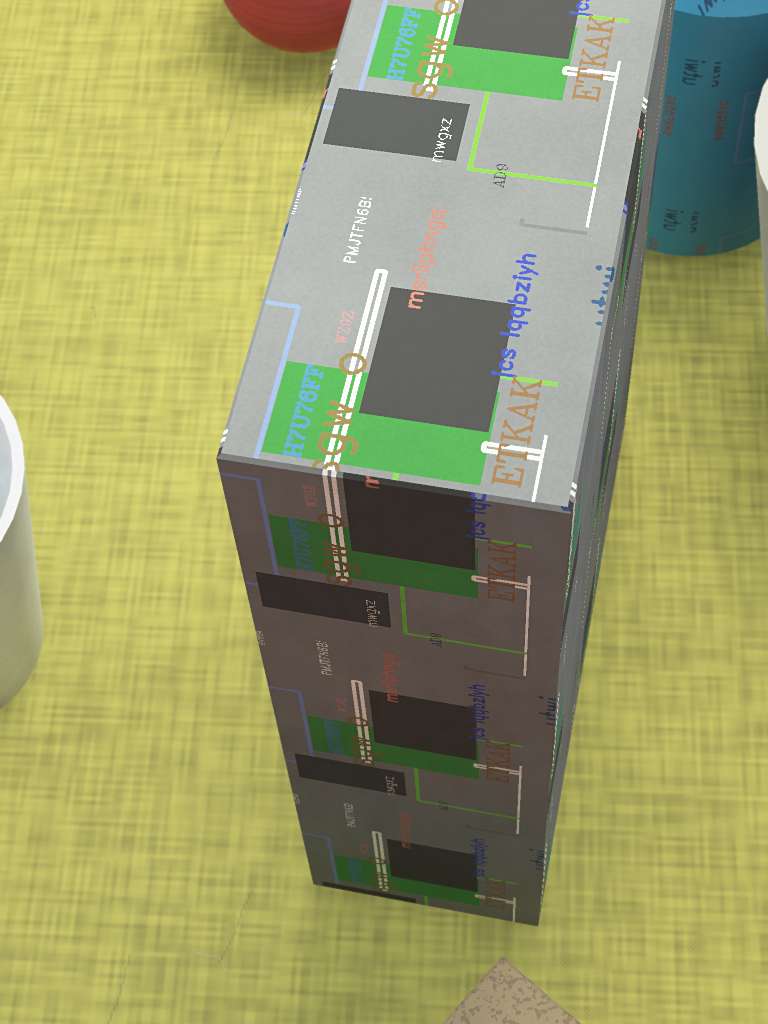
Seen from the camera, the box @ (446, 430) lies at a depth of 34 cm.
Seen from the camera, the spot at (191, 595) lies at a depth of 58 cm.
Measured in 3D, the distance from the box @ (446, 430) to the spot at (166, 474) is 28 cm.
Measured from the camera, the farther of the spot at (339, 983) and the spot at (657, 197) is the spot at (657, 197).
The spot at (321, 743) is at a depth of 44 cm.
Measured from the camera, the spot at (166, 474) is 60 cm away.
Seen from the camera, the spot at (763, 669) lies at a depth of 56 cm.
